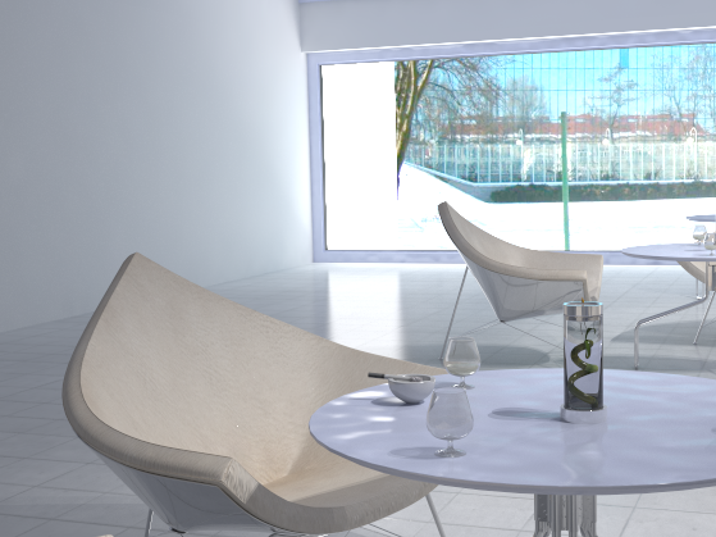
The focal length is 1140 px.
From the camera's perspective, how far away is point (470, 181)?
39.7 ft

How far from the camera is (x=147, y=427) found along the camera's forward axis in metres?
2.35

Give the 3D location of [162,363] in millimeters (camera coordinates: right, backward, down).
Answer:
(-429, -2496, 208)

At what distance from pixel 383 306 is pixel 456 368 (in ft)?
17.9

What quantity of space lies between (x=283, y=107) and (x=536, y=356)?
553cm

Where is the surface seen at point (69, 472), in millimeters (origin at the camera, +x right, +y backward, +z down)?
(-910, -3602, 644)

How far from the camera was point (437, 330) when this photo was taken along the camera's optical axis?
6409mm

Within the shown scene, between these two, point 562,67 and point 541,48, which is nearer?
point 541,48

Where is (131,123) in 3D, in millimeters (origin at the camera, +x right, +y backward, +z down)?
(-1602, -8092, -1023)

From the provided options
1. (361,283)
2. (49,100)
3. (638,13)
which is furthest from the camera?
(638,13)

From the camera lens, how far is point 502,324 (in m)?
6.54

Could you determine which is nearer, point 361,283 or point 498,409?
point 498,409

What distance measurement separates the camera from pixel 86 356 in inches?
90.4

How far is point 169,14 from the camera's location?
28.1 feet

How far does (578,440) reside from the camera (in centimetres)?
167

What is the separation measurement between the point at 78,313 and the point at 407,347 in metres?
2.71

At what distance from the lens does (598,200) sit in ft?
38.1

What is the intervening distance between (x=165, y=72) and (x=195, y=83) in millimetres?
436

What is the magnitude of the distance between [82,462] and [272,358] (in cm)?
133

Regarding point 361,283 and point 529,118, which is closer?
point 361,283

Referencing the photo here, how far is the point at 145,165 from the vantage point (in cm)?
826

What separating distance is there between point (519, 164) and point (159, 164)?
469 centimetres

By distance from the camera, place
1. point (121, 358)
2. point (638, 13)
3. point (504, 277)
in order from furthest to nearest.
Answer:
point (638, 13), point (504, 277), point (121, 358)
